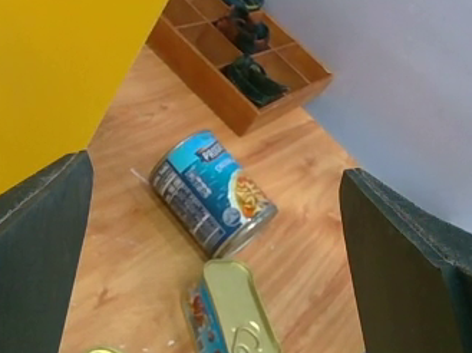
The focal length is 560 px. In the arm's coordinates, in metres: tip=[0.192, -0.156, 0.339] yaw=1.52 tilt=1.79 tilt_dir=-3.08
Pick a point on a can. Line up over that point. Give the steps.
Can: pixel (200, 181)
Spot straight below the gripper: below the image
Gap right in the image ≈ 0.113 m
Gap up in the image ≈ 0.292 m
Image right, in the arm's axes = (cos(yaw), sin(yaw)) = (cos(1.52), sin(1.52)) = (0.051, 0.999)
Image up, in the arm's axes = (-sin(yaw), cos(yaw)) = (-0.999, 0.051)
Move = gap right × image right + gap up × image up = 0.113 × (0.051, 0.999) + 0.292 × (-0.999, 0.051) = (-0.286, 0.128) m
Target = tip + move = (0.192, -0.156) + (-0.286, 0.128) = (-0.094, -0.028) m
Distance to move = √((-0.286)² + 0.128²) = 0.313 m
Lined up to begin with (within 0.02 m)? 0.313 ≥ 0.02, so no
